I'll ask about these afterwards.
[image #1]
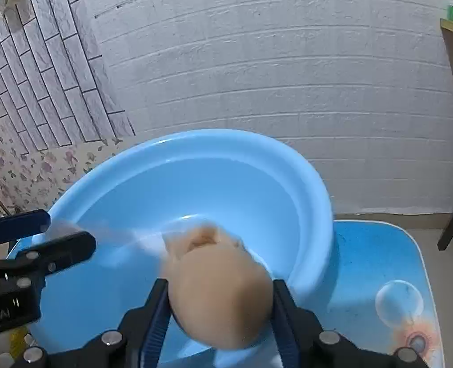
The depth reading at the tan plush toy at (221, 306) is 9.0 cm.
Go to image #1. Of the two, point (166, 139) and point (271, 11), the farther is point (271, 11).
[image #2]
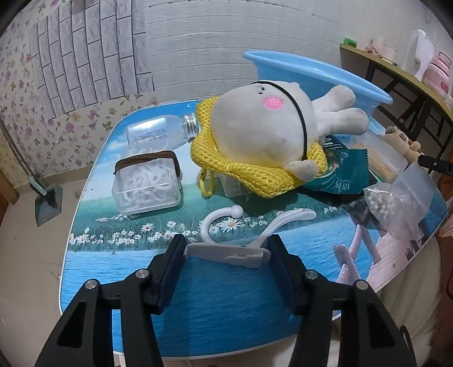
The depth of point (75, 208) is 76.4 cm.
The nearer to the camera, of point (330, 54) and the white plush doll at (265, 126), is the white plush doll at (265, 126).
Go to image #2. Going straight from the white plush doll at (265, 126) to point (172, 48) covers 72.2 cm.
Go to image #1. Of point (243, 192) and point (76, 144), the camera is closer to point (243, 192).
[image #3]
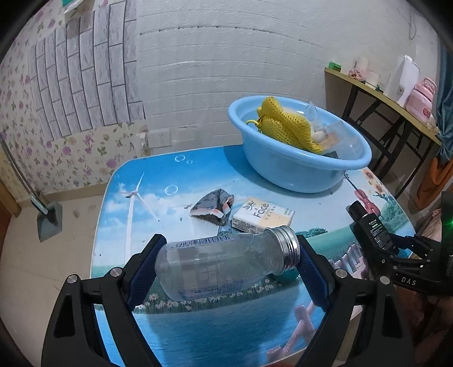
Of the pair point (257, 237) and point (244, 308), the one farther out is point (244, 308).
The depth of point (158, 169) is 28.9 cm.
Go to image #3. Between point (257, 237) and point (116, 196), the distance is 24.4 cm.
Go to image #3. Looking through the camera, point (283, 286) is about 16.2 cm away.
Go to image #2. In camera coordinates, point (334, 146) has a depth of 17.3 cm.
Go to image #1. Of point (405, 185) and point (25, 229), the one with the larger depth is point (405, 185).
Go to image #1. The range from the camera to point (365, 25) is 48.8 cm.
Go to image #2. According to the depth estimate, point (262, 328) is 8.3 cm from the camera.
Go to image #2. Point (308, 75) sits 15.1 cm from the camera.
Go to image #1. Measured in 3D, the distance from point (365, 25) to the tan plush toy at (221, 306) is 65.6 cm.
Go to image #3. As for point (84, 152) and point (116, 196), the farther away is point (84, 152).
